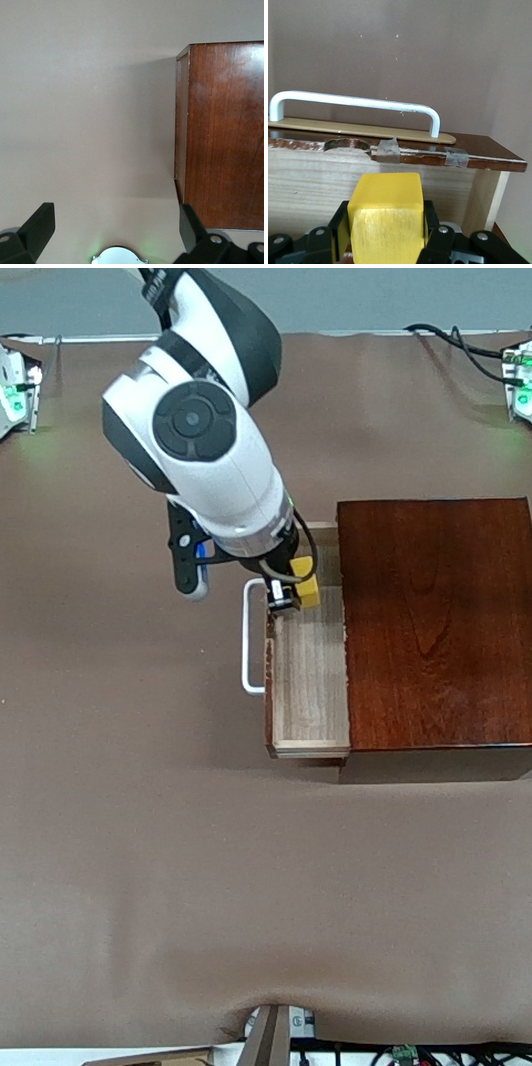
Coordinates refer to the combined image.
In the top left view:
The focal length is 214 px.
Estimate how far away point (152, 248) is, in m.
0.700
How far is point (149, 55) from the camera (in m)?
0.546
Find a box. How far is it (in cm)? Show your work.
Position in the image: (244, 138)
Edge pixels: (239, 42), (239, 229)
Apparent size = 229 - 42 = 187 px
Physical size: about 33.8 cm
Distance = focal length * physical size / apparent size = 214 * 33.8 / 187 = 38.7 cm
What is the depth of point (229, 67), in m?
0.340
